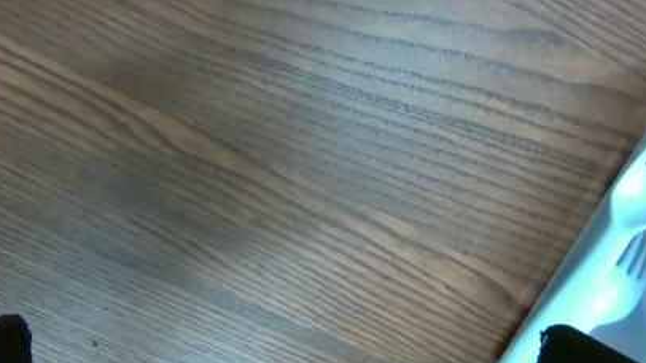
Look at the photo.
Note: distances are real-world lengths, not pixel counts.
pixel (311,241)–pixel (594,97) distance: 16.2 cm
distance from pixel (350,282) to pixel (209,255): 7.5 cm
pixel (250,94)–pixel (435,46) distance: 9.2 cm
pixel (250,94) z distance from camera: 24.5 cm
